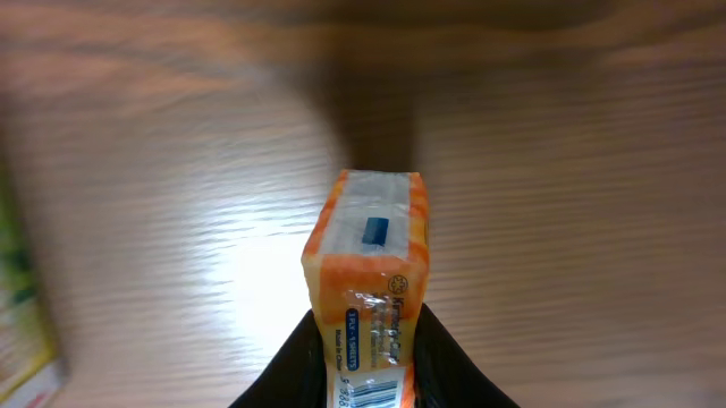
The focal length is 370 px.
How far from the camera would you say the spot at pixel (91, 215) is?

14.8 cm.

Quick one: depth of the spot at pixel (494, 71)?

14.2 cm.

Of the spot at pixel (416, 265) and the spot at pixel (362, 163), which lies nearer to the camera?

The spot at pixel (416, 265).

